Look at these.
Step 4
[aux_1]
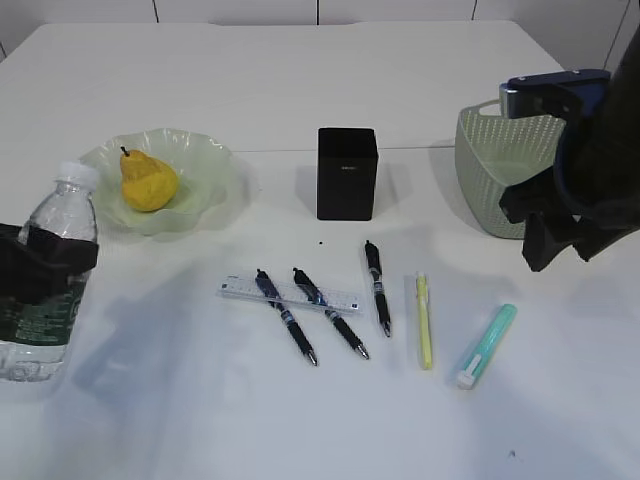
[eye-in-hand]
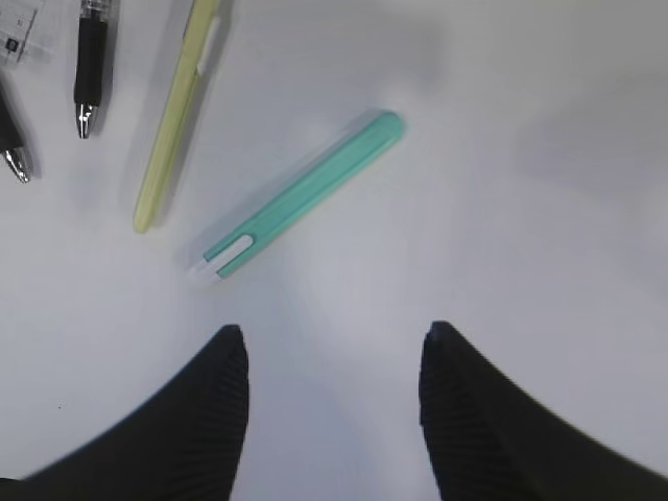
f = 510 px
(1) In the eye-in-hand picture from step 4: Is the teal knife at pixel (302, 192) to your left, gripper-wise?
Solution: Yes.
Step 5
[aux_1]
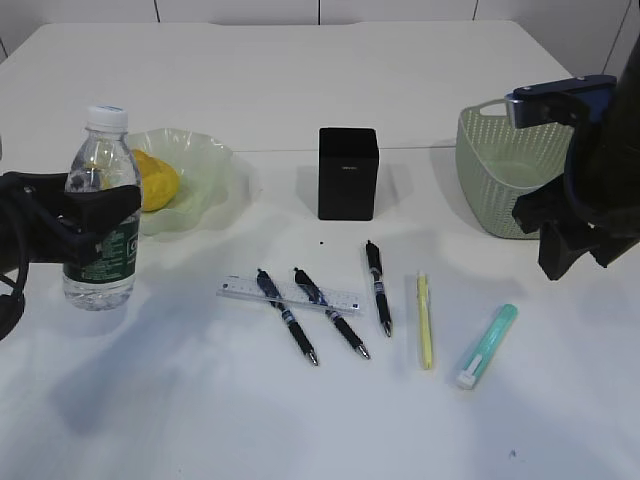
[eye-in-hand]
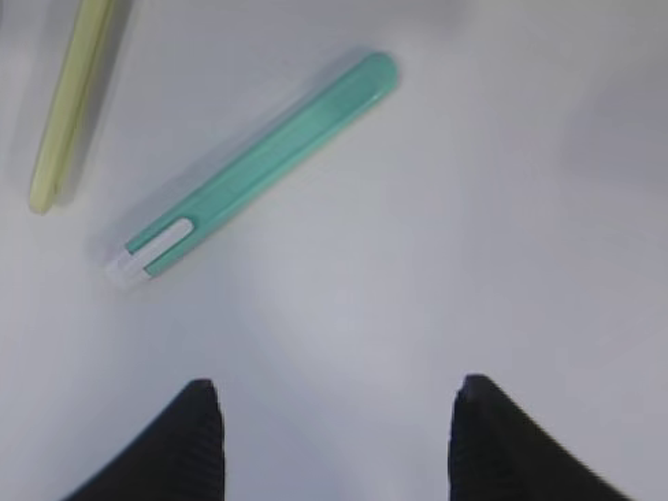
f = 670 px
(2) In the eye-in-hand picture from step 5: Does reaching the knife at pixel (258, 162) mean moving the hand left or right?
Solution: Left, no doubt.
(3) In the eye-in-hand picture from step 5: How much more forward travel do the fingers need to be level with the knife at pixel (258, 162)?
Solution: Estimated 5.4 inches.
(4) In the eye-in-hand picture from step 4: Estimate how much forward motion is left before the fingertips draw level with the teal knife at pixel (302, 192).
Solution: Estimated 5.3 inches.
